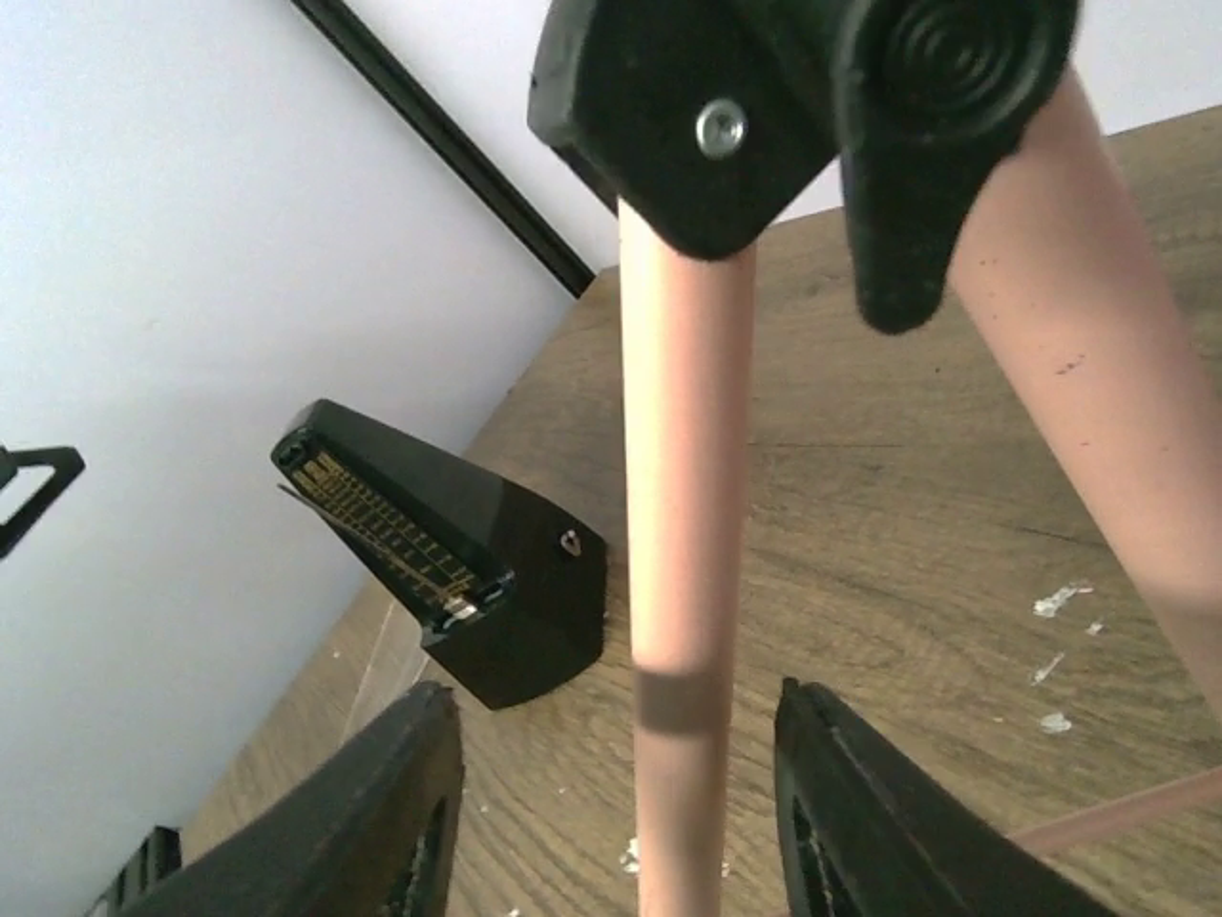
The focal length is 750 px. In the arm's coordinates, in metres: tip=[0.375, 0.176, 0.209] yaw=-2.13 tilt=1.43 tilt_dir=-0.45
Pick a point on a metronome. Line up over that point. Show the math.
Metronome: at (499, 574)
Spot straight below the gripper: (660, 758)
Gap right in the picture ≈ -0.181 m
Gap up in the picture ≈ 0.242 m
Picture right, in the arm's axes = (cos(yaw), sin(yaw)) = (cos(-2.13), sin(-2.13)) = (-0.531, -0.848)
Picture up, in the arm's axes = (-sin(yaw), cos(yaw)) = (0.848, -0.531)
Move = gap right * picture right + gap up * picture up = -0.181 * (-0.531, -0.848) + 0.242 * (0.848, -0.531) = (0.301, 0.025) m
Target = tip + move = (0.375, 0.176) + (0.301, 0.025) = (0.676, 0.201) m
Distance to move = sqrt(0.301^2 + 0.025^2) = 0.302 m
Lined up before the move (within 0.02 m)? 0.302 >= 0.02, so no
